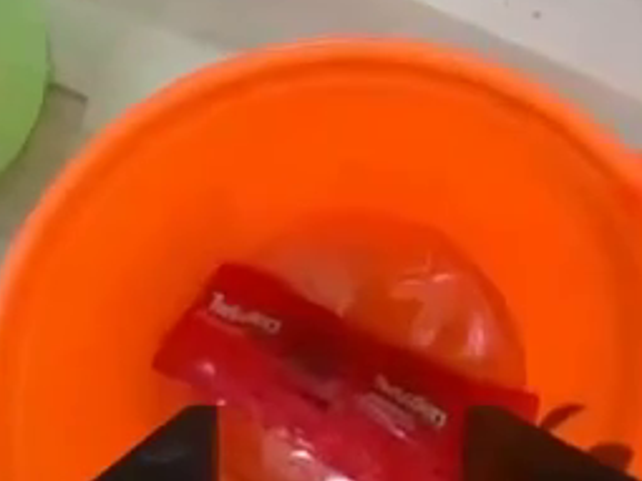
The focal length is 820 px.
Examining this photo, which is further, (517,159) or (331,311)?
(331,311)

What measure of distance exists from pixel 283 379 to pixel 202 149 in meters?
0.089

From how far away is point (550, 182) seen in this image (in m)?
0.176

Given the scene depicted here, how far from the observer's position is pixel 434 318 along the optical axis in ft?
0.864

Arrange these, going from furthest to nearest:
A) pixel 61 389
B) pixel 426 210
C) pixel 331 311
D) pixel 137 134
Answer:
pixel 331 311
pixel 426 210
pixel 61 389
pixel 137 134

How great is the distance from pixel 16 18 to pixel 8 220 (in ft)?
0.244

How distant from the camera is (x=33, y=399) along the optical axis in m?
0.174

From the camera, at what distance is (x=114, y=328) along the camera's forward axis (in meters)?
0.209

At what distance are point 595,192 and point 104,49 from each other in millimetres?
184

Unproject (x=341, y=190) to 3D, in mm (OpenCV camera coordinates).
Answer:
(5, -14, 242)

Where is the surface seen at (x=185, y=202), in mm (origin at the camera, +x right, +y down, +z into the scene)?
(-35, -9, 208)

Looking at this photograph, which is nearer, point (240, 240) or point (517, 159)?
point (517, 159)

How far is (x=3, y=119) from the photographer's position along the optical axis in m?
0.253

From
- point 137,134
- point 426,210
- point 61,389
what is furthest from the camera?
point 426,210

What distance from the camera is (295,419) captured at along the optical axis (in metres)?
0.245

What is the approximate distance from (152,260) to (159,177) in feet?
0.126

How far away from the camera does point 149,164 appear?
17.6 cm

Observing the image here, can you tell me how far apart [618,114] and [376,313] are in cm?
9.9

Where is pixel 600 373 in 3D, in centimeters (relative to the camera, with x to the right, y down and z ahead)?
(6.8, 3.3, 20.1)

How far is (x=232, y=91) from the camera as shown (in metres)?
0.165

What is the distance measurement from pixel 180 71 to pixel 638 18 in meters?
0.149

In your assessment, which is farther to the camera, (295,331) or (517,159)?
(295,331)

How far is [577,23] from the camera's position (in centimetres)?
27.3
